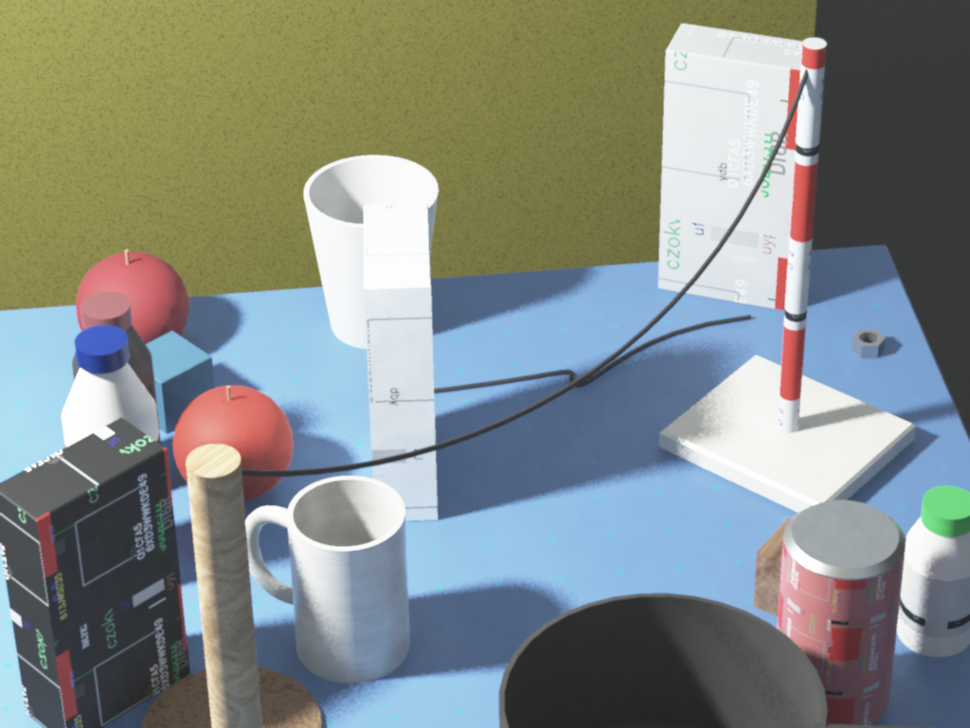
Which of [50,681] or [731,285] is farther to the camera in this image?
[731,285]

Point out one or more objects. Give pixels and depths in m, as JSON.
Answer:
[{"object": "box", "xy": [94, 578], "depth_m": 1.445}]

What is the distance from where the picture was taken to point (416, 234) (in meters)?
1.590

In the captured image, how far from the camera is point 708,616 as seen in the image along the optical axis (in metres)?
1.446

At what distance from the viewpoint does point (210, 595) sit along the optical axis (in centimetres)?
125.8

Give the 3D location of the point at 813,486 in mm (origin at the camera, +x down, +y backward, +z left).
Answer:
(76, -1649, -203)

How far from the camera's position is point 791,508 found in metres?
1.651

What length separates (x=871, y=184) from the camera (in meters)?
3.521

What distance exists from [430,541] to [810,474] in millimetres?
241

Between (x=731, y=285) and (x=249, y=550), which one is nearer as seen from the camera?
(x=249, y=550)

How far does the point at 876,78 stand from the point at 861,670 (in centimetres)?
238.1

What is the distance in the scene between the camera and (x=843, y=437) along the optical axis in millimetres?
1689

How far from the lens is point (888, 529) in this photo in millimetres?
1447

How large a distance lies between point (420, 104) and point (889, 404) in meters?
0.543

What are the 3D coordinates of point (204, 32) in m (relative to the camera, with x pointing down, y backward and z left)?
(-0.256, -2.056, 0.217)

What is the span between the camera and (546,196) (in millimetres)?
2181

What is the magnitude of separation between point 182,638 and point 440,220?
0.730 metres

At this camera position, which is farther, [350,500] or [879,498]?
[879,498]
